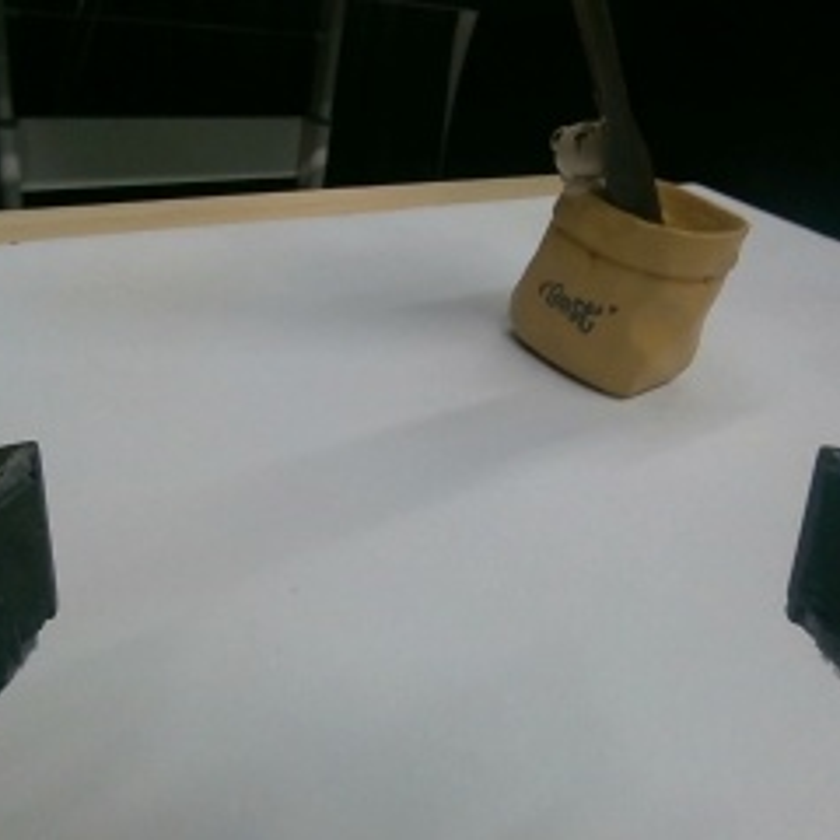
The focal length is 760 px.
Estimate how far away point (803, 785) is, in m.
0.189
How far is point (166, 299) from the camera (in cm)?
34.5
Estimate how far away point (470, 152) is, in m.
1.712
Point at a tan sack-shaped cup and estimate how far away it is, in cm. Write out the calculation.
Location: (624, 278)
Endpoints: (539, 244), (705, 318)
Size in the image = sqrt((705 - 539)^2 + (318 - 244)^2) = 182 px
Physical size ≈ 7.6 cm
Distance = focal length * physical size / size in the image = 760 * 7.6 / 182 = 31.7 cm
